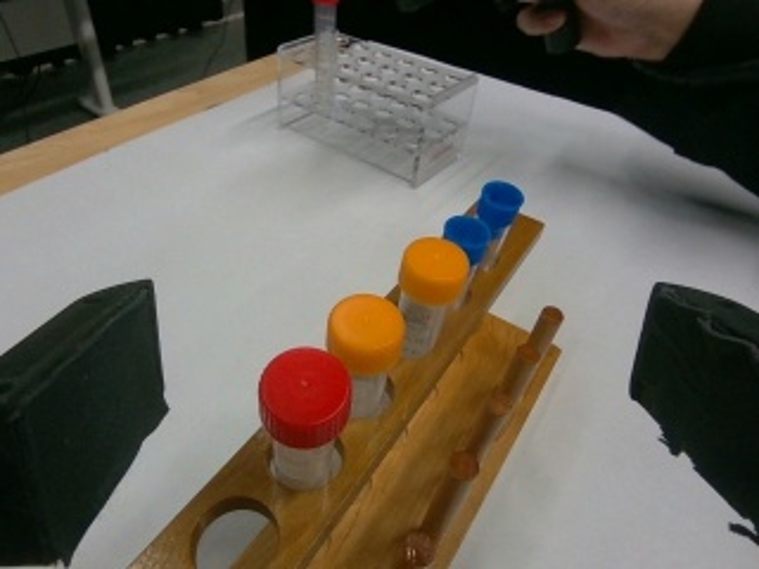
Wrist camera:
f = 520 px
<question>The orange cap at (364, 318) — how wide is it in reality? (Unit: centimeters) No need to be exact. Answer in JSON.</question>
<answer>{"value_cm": 2}</answer>
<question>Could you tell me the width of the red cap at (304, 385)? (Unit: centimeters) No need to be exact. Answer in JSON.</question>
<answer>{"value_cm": 2}</answer>
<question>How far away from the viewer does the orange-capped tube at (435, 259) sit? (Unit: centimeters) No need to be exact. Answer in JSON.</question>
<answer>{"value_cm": 16}</answer>
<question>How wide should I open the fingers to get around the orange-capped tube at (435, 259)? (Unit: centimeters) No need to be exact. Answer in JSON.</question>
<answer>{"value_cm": 2}</answer>
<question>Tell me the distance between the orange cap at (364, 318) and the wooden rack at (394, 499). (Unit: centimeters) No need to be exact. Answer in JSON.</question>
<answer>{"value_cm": 11}</answer>
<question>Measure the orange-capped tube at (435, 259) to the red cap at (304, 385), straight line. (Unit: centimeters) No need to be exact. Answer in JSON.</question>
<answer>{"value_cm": 7}</answer>
